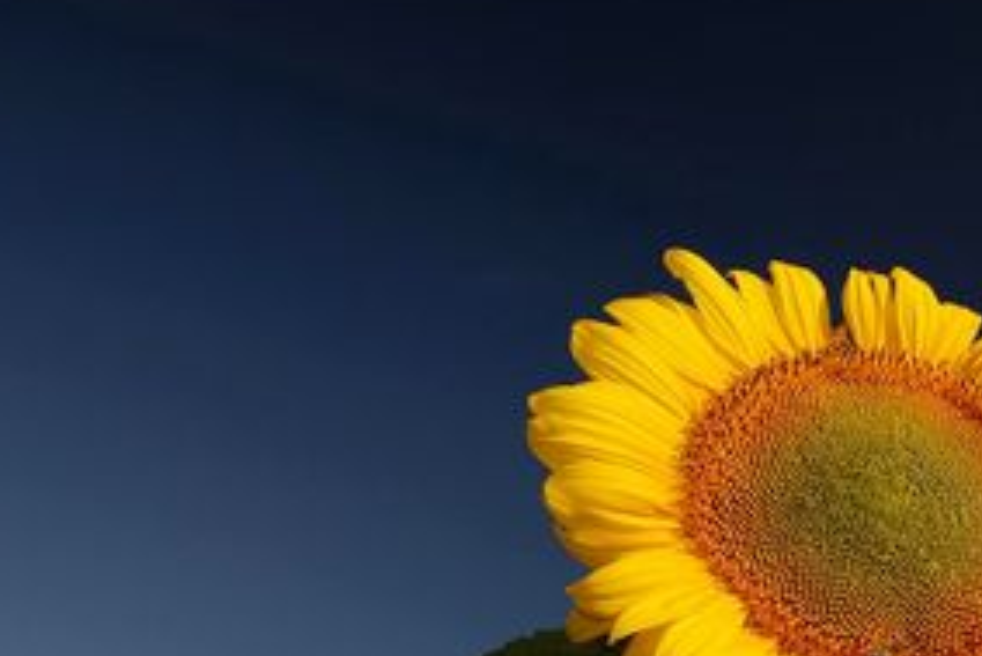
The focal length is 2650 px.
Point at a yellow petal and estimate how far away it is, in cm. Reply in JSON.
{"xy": [643, 591], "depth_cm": 93.9}
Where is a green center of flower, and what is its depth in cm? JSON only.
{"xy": [876, 515], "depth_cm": 100.6}
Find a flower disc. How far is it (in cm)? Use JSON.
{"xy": [862, 522], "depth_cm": 100.4}
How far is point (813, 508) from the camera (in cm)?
100.7
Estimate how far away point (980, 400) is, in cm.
106.1
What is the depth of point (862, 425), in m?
1.028
